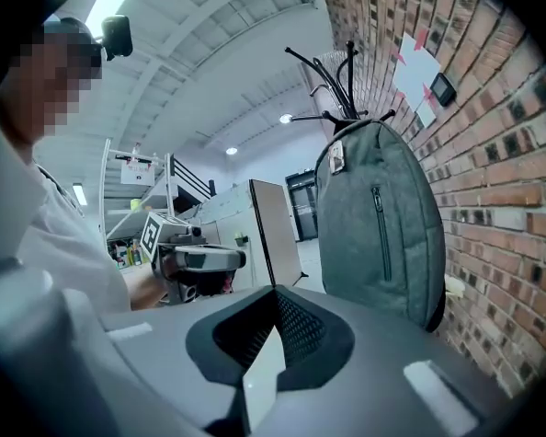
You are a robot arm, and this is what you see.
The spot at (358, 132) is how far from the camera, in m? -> About 0.225 metres from the camera.
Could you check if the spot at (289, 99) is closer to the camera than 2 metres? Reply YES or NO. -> NO
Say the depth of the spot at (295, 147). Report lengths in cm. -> About 537.3 centimetres.
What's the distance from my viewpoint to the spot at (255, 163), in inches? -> About 239.8 inches from the camera.
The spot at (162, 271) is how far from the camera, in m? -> The camera is 0.164 metres from the spot at (162, 271).
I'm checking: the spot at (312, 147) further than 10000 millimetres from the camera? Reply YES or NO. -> NO
